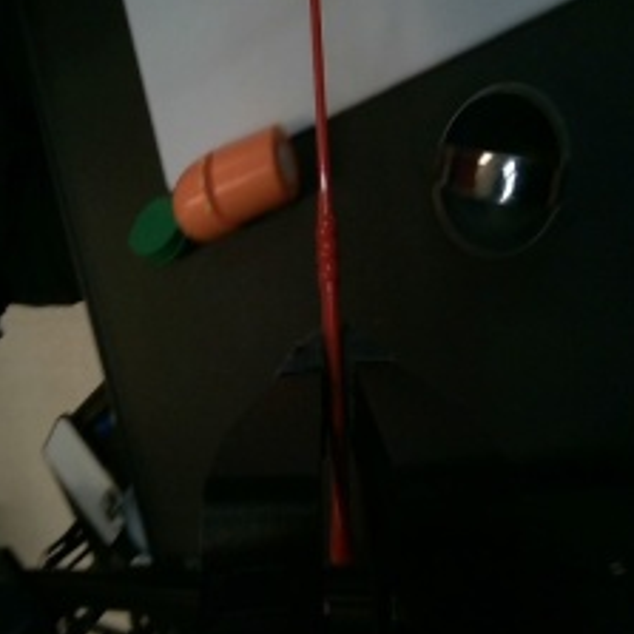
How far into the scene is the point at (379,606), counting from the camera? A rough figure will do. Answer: 102mm
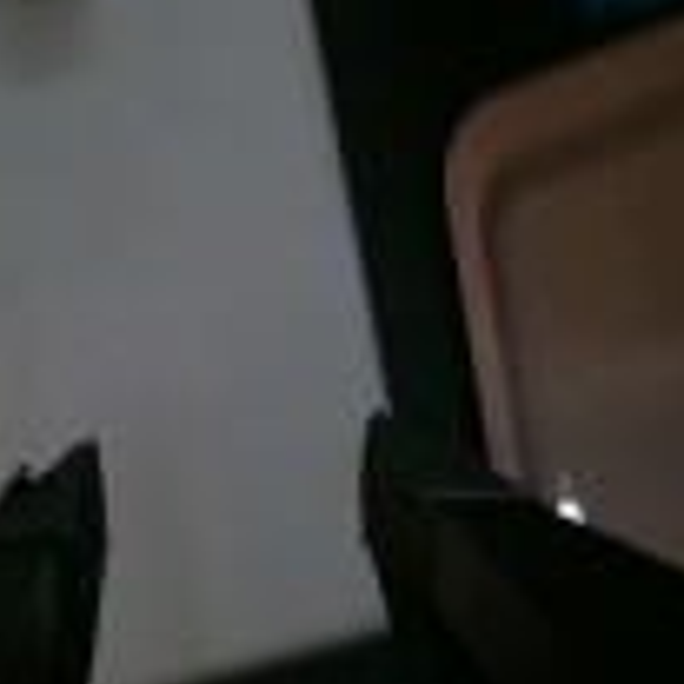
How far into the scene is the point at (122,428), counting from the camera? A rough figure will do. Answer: 258mm
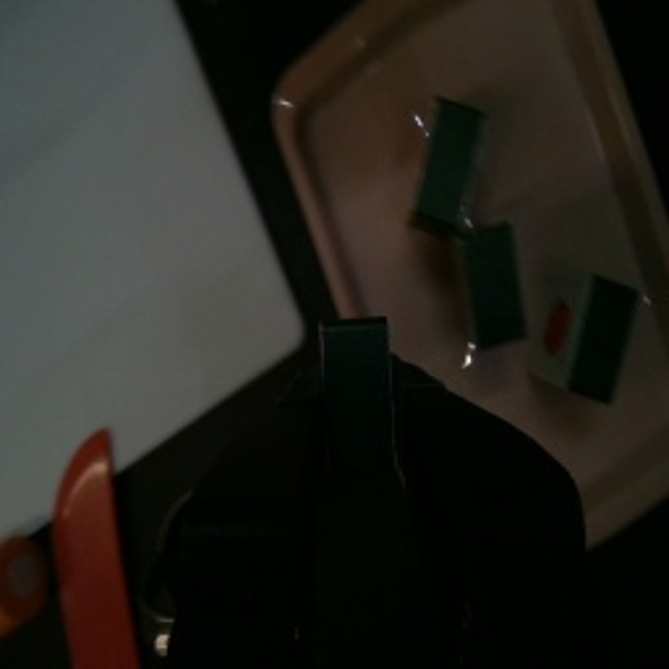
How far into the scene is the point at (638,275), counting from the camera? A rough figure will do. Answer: 197mm
